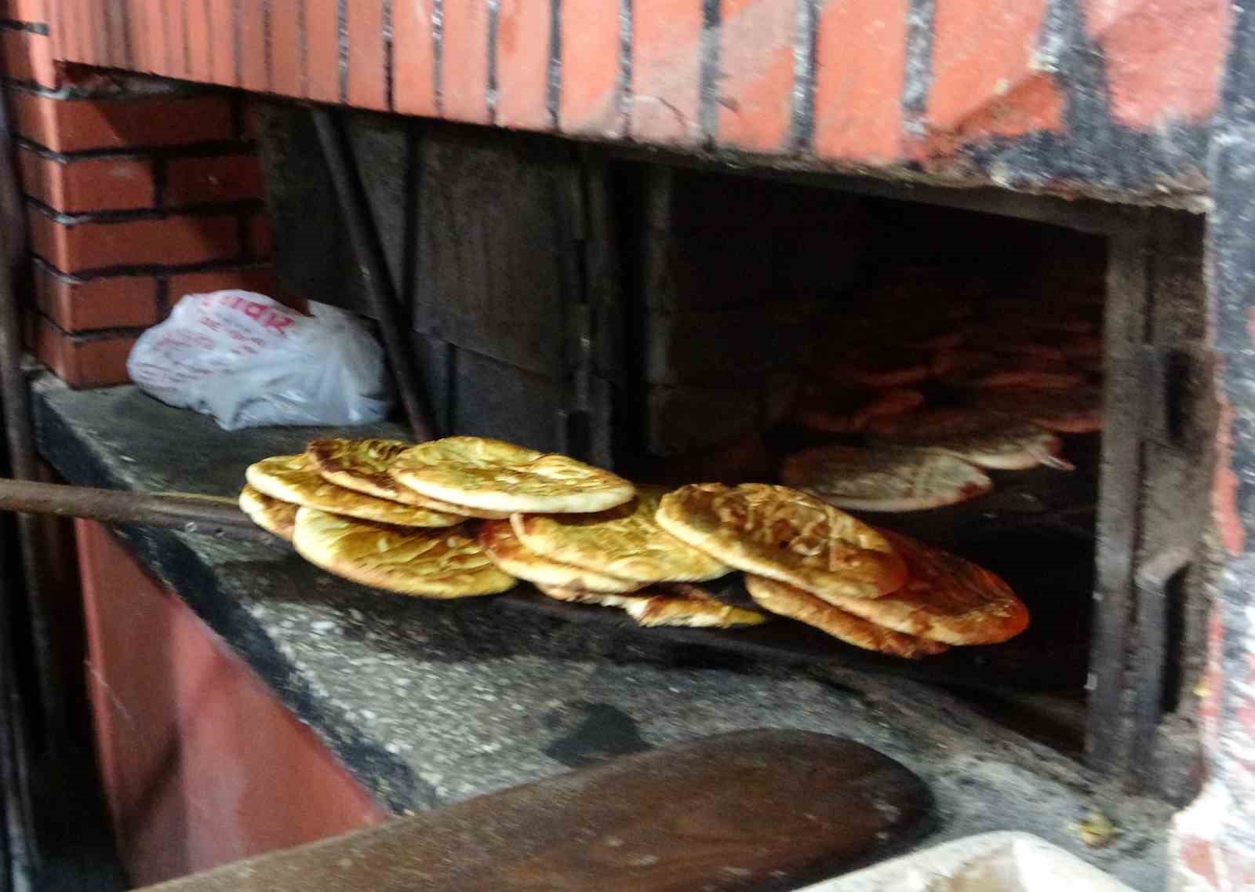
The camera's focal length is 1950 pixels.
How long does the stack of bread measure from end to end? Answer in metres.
Roughly 0.72 metres
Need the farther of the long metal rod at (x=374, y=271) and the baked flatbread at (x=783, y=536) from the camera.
The long metal rod
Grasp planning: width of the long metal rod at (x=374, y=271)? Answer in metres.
Roughly 0.03 metres
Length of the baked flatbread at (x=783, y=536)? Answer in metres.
Roughly 0.23 metres
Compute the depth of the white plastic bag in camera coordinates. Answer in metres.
Roughly 2.46 metres
